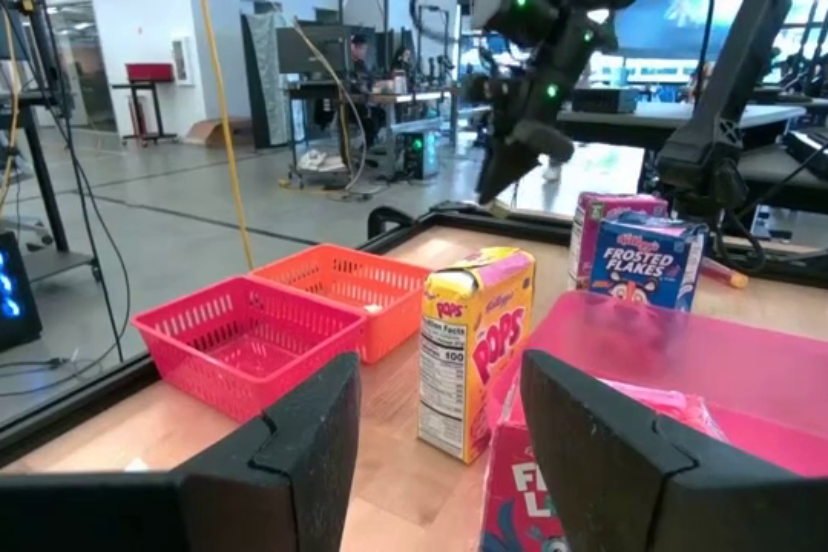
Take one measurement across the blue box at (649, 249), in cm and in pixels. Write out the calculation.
True size ≈ 6.7 cm
Edges: (640, 301), (655, 218)
Apparent size = √((655 - 640)² + (301 - 218)²) = 84 px
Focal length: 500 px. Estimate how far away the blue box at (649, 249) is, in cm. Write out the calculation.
Depth = focal length · true size / apparent size = 500 · 6.7 / 84 = 39.9 cm
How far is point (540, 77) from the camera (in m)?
0.49
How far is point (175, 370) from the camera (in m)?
0.36
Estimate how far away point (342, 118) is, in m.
3.97
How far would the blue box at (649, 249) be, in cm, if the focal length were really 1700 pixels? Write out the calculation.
Depth = focal length · true size / apparent size = 1700 · 6.7 / 84 = 135.6 cm
